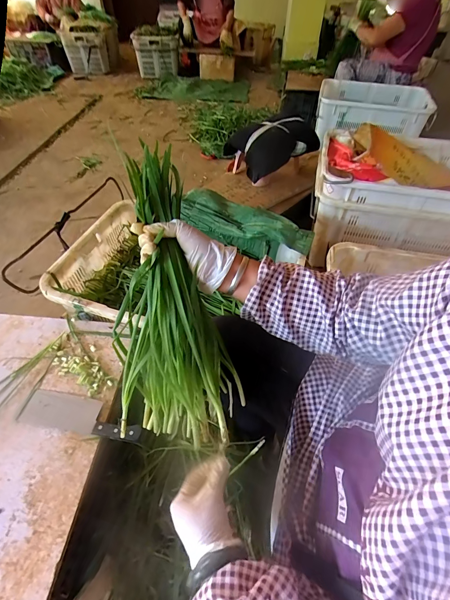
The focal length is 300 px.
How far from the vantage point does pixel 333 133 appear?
4.069 feet

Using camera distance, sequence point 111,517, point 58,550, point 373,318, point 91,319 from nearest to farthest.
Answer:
point 373,318, point 58,550, point 111,517, point 91,319

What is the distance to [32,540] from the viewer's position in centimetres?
48.6

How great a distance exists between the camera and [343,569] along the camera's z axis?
0.310 m

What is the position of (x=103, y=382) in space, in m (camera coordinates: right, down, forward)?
(-0.267, 0.181, 0.654)

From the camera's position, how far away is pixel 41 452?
0.570 m

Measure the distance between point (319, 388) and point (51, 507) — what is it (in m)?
0.506

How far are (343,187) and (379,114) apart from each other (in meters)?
1.077

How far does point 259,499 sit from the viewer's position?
675 mm

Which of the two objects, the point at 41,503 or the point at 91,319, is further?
the point at 91,319

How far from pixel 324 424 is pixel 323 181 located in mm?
802

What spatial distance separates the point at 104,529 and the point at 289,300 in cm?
61.7

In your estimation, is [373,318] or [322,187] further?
[322,187]

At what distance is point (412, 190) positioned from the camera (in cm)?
98.4

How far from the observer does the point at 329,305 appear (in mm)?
415

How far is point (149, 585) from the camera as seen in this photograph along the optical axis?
0.585 meters

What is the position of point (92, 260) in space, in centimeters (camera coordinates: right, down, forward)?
(-42.1, -12.6, 94.7)

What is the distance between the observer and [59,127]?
2.110 meters

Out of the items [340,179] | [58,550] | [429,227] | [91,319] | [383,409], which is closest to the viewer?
[383,409]

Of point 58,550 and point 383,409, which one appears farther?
point 58,550

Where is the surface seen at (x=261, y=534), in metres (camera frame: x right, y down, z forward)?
(0.080, 0.517, 0.647)

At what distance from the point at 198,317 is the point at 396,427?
263mm

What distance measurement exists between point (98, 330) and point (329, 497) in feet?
1.994
